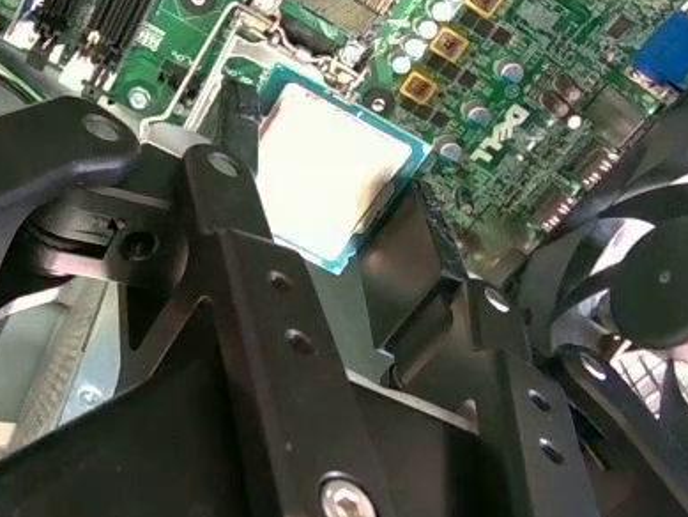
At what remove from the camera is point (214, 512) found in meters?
0.06

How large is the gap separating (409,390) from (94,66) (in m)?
0.17

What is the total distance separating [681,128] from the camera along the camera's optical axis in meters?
0.21

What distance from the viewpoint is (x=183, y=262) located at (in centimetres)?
10.3

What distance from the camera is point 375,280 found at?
5.88 inches

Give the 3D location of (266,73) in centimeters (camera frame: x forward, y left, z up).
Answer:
(24.7, 2.8, 6.7)

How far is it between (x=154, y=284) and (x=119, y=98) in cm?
16.2

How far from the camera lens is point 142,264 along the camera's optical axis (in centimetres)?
10.7

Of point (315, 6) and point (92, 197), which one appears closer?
point (92, 197)

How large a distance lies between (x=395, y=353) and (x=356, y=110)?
4.9 centimetres

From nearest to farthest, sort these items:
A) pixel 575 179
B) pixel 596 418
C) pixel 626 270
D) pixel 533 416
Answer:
pixel 533 416 → pixel 596 418 → pixel 626 270 → pixel 575 179

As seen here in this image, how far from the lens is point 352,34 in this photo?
24.0 centimetres

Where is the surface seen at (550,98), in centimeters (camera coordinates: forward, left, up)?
(25.8, -7.4, 5.8)

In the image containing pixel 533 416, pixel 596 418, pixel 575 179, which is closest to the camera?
pixel 533 416

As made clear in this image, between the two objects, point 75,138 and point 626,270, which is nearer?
point 75,138

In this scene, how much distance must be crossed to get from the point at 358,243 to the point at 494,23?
12.5 centimetres

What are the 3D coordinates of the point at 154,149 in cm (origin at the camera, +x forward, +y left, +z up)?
(11.5, 3.2, 1.8)

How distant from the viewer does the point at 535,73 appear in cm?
25.7

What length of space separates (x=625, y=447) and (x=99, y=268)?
8.4cm

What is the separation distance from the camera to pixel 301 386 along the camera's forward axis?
2.92 inches

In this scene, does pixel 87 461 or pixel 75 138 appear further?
pixel 75 138

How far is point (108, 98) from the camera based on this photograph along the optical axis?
0.818ft
